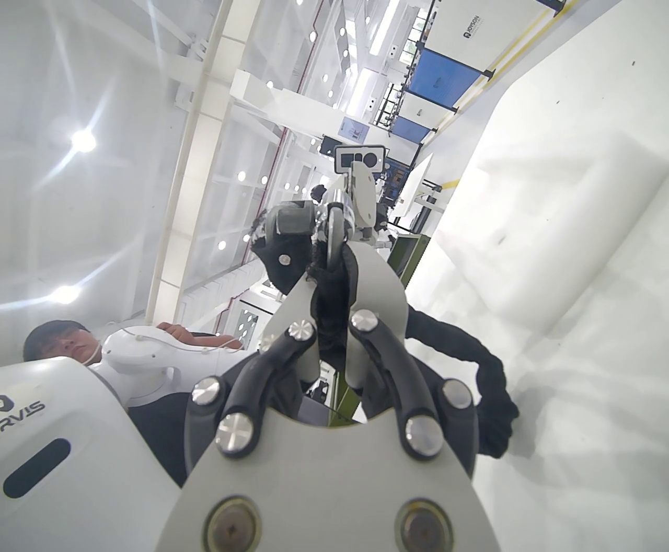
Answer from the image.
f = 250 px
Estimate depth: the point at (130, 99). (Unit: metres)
3.19
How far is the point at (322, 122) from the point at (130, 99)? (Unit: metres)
3.18
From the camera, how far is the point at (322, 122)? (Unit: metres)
4.97
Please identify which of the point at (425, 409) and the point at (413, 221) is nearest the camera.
point at (425, 409)
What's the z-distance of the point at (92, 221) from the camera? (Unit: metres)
3.31
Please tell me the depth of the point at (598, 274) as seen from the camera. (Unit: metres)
0.18
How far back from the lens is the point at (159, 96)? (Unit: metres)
3.55
